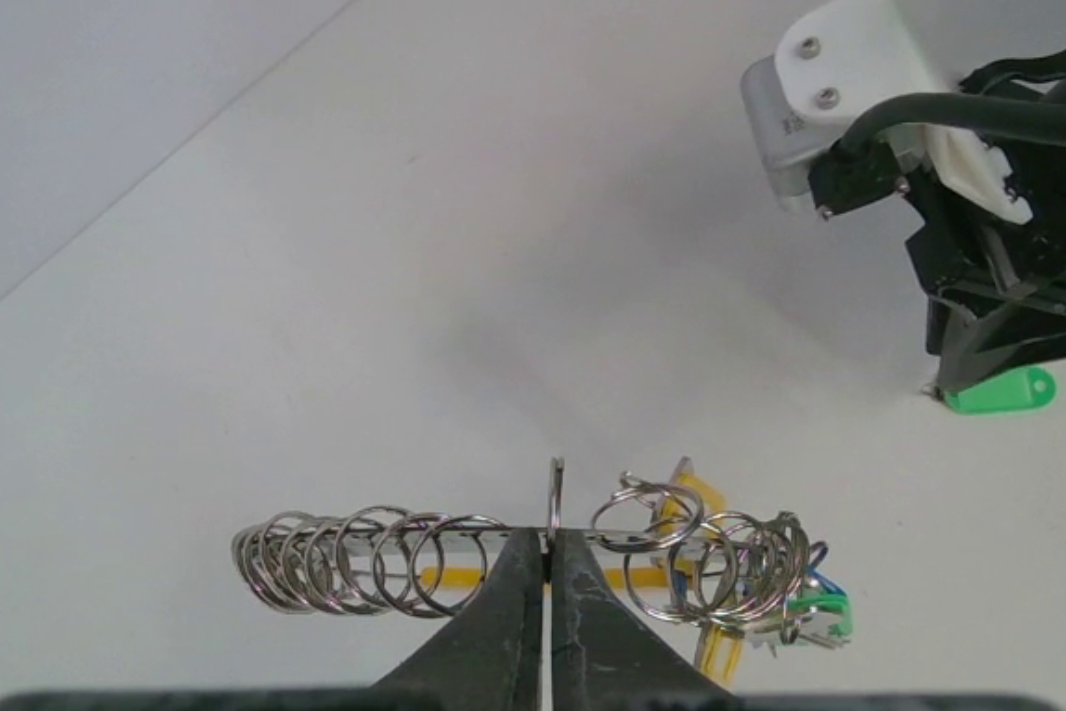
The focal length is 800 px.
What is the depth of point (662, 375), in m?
0.44
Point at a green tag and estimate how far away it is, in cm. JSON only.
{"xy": [1020, 390], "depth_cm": 37.6}
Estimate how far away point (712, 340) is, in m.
0.43
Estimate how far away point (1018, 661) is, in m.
0.34
